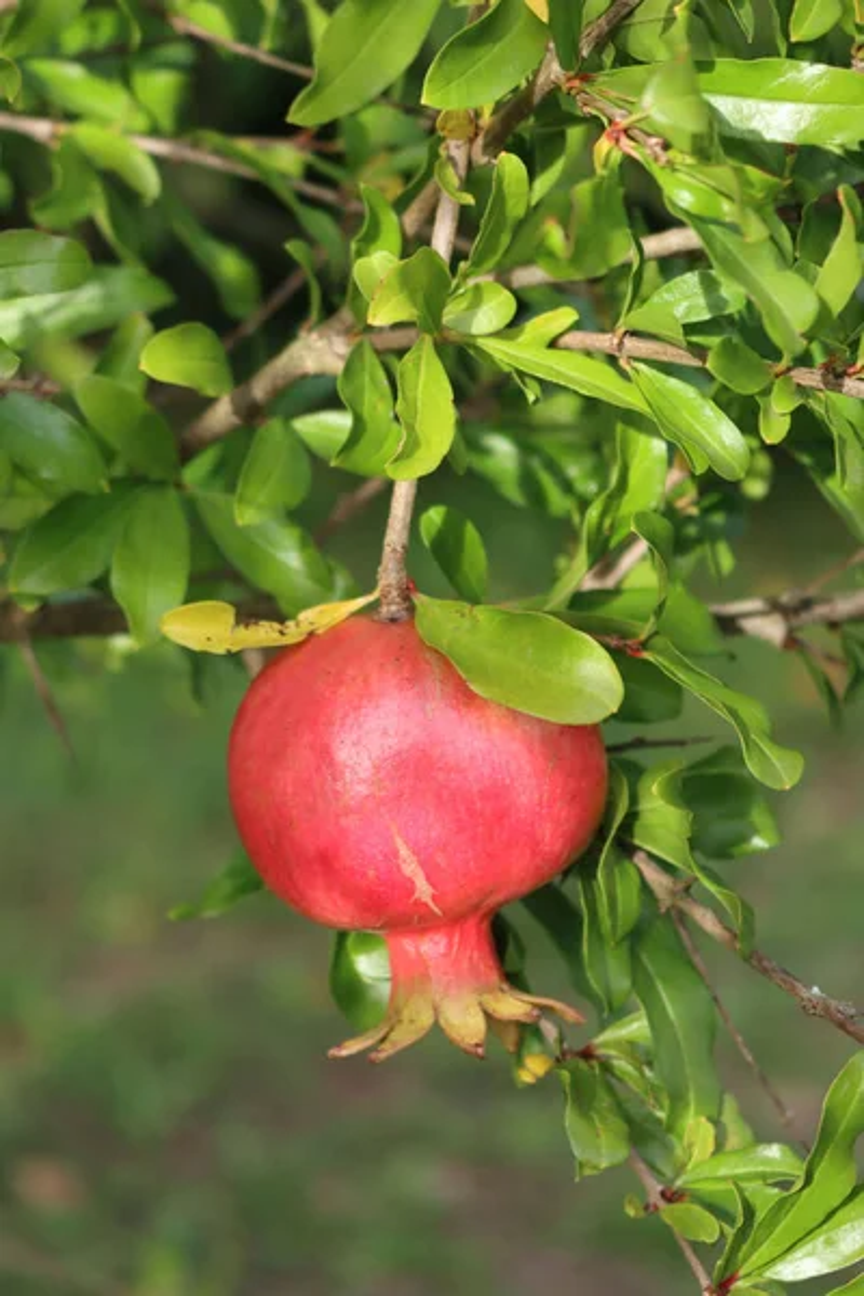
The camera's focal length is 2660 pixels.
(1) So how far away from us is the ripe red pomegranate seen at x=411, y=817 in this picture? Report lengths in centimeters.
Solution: Approx. 54.7 cm
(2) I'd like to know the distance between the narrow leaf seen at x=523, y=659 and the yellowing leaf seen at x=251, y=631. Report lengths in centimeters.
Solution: Approx. 6.7 cm
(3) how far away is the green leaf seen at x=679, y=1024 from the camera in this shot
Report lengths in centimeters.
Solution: Approx. 60.9 cm
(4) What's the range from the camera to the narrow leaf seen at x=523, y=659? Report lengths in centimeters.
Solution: Approx. 54.2 cm
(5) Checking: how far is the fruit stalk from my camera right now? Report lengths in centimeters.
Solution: Approx. 56.0 cm
